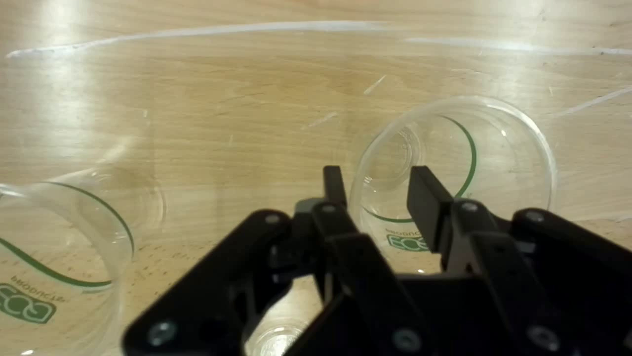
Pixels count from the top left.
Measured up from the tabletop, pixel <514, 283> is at 7.3 in.
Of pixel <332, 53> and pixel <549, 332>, pixel <549, 332> is higher.
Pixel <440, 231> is 5.3 in above the tabletop.
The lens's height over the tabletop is 9.9 in.
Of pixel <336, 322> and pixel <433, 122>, pixel <336, 322> is higher.
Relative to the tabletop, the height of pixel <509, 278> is 7.2 in.
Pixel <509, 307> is 7.6 in above the tabletop.
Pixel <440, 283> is 6.9 in above the tabletop.
